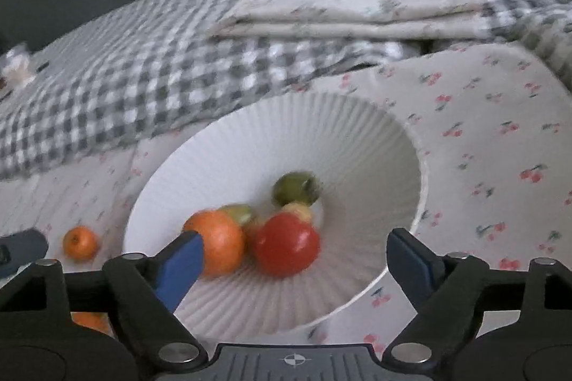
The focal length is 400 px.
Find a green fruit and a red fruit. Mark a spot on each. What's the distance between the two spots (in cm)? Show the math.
Green fruit: at (299, 187), depth ≈ 27.7 cm
Red fruit: at (288, 242), depth ≈ 22.4 cm
Difference in the image plane ≈ 2.7 cm
Depth difference = 27.7 - 22.4 = 5.3 cm
Total distance = √(difference in the image plane² + depth difference²) = √(2.7² + 5.3²) = 5.9 cm
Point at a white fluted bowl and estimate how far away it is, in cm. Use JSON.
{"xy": [362, 154], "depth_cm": 28.5}
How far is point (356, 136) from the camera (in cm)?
29.6
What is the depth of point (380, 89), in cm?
35.1
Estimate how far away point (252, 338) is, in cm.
18.4
